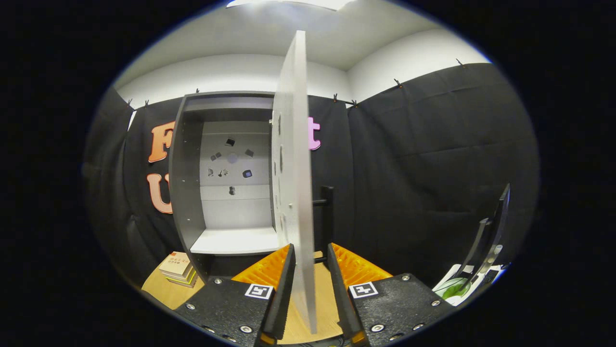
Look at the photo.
Query: Is the spot at pixel x=261, y=84 farther from the camera than the spot at pixel x=426, y=125, or is it the other way around?
Result: The spot at pixel x=261, y=84.
Query: Checking: how far is the spot at pixel x=178, y=175 from my camera right now? A rough figure will do. Don't use digits.
Result: Thirty-eight centimetres.
Query: depth from camera for the spot at pixel x=418, y=90
A rough figure will do. Don't use digits.
Result: Sixty-four centimetres.
Query: Which is more close to camera, the spot at pixel x=226, y=190 or the spot at pixel x=340, y=71?
Result: The spot at pixel x=226, y=190.
Query: How far away from the viewer does the spot at pixel x=353, y=278 sit? A rough figure will do. Don't use digits.
Result: Eight centimetres.
Query: In three-dimensional space, how far apart are the spot at pixel x=261, y=84 and the spot at pixel x=226, y=190? A rough figure will do. Don't use digits.
Result: One hundred seven centimetres.
